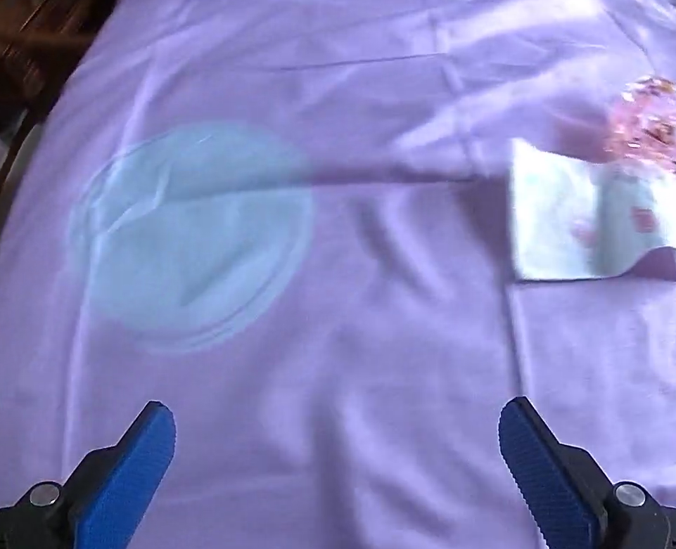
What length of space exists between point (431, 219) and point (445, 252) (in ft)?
0.071

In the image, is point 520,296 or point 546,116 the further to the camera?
point 546,116

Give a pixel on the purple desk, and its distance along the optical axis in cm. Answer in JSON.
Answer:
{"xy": [338, 364], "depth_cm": 20.6}

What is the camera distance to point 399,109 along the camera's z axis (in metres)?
0.276

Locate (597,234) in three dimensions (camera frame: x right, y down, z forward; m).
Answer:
(0.160, -0.026, 0.232)

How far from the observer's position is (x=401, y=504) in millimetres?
176

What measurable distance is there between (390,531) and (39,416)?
0.193 metres

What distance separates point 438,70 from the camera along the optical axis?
294mm

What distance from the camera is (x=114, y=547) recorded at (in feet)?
0.217

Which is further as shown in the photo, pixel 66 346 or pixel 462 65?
pixel 462 65

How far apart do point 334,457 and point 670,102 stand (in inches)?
13.27

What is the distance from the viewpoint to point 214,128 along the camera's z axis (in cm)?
27.3

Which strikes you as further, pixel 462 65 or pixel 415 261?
pixel 462 65

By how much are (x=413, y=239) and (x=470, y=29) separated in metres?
0.222

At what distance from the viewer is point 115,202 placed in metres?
0.248

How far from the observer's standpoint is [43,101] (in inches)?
49.65

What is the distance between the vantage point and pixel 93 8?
1.443 meters

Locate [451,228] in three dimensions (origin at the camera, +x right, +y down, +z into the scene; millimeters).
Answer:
(64, -26, 237)
